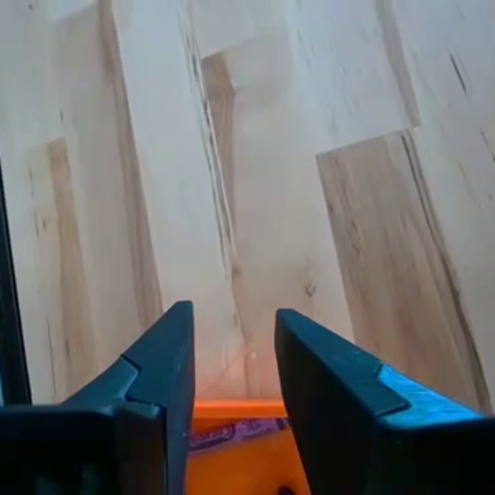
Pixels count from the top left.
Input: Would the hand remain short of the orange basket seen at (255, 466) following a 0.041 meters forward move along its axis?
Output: yes
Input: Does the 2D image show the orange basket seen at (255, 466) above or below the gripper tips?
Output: below
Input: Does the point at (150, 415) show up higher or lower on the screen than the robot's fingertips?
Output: lower
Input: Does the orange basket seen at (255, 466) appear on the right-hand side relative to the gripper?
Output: yes
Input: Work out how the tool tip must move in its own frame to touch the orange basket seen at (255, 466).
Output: right 0.012 meters; down 0.108 meters; forward 0.058 meters
